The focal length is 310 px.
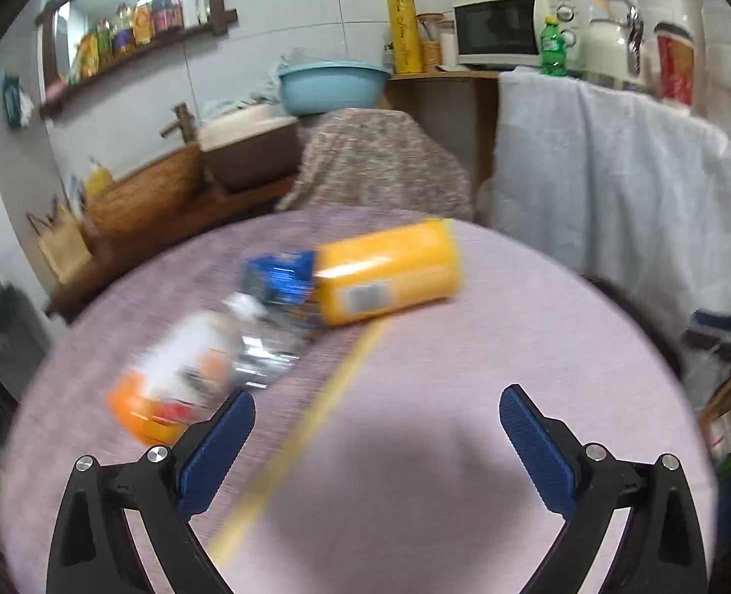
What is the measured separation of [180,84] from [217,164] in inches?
21.23

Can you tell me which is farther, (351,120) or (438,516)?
(351,120)

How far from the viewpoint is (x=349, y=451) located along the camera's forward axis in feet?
0.564

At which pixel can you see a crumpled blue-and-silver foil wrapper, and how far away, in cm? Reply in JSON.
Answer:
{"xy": [277, 312], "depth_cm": 20.1}

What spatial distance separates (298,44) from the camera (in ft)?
2.663

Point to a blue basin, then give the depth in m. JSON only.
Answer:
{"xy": [334, 87], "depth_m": 0.656}

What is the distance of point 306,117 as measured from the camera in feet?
2.491

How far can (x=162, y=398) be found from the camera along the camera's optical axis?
16.3 cm

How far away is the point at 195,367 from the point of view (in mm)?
182

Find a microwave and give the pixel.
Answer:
(501, 30)

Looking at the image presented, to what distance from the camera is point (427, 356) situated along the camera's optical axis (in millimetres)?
221

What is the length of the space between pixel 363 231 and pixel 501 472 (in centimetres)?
30.9

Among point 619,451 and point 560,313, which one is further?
point 560,313

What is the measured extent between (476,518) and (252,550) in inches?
5.13

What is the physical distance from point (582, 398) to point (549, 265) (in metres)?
0.164

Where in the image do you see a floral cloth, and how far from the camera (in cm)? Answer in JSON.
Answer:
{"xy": [376, 167], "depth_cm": 73.8}

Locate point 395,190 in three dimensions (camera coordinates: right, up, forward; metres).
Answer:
(0.079, 0.285, 0.780)

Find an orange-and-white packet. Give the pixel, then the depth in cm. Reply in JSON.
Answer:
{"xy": [172, 387], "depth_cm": 16.9}

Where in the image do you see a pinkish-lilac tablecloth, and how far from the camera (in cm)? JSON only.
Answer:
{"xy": [451, 467], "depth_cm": 15.4}

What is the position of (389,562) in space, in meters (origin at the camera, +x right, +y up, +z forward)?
(0.011, -0.139, 0.116)

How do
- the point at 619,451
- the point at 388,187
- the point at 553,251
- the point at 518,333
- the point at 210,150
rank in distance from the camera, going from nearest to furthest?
the point at 619,451 → the point at 518,333 → the point at 210,150 → the point at 553,251 → the point at 388,187

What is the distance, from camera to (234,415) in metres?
0.094

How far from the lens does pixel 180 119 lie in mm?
716
